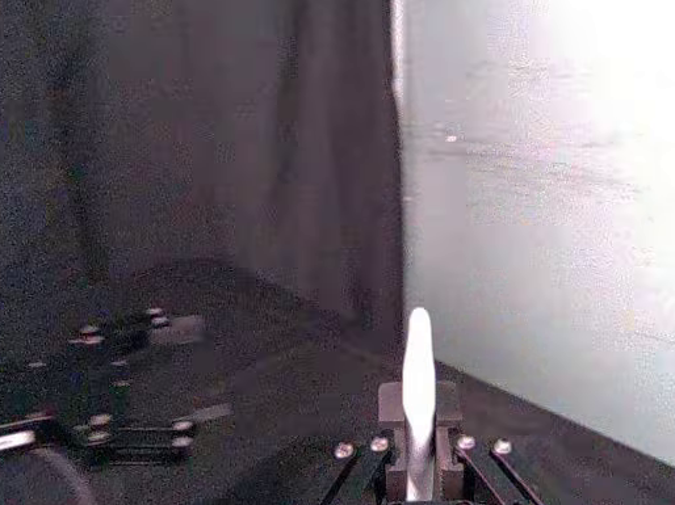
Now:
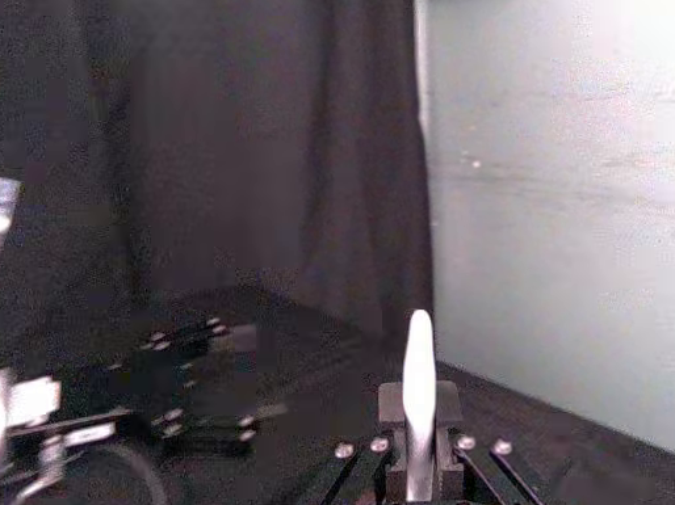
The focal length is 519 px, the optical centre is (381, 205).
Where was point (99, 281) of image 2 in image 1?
[49, 253]
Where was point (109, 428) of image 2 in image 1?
[26, 435]
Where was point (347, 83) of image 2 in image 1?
[318, 48]
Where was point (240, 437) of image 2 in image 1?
[174, 443]
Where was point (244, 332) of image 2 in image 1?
[188, 323]
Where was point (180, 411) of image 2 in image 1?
[107, 416]
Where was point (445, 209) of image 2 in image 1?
[418, 183]
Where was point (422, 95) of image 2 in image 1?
[397, 63]
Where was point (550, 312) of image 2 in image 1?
[520, 292]
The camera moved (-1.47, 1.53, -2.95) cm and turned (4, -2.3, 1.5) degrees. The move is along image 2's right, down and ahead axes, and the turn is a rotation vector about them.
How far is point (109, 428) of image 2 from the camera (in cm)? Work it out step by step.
Match in image 1: (26, 435)
Lens distortion: small
Without the rotation = (26, 435) rotated by (-4, 2.3, -1.5) degrees = (51, 482)
Parallax in x = 51 − 109 = -58 px
Pixels from centre = 51 − 381 = -330 px
Depth = (focal length × move right − pixels from centre × move ahead) / parallax = (519 × (-1.47) − (-330) × (-2.95)) / (-58) = (-762.93 − 973.5) / (-58) = -1736.43 / (-58) = 29.9 cm
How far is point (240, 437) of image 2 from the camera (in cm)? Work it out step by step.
Match in image 1: (174, 443)
Lens distortion: small
Without the rotation = (174, 443) rotated by (-4, 2.3, -1.5) degrees = (198, 490)
Parallax in y = 490 − 437 = 53 px
Pixels from centre = 490 − 205 = 285 px
Depth = (focal length × move down − pixels from centre × move ahead) / parallax = (519 × 1.53 − 285 × (-2.95)) / 53 = (794.07 − (-840.75)) / 53 = 1634.82 / 53 = 30.8 cm
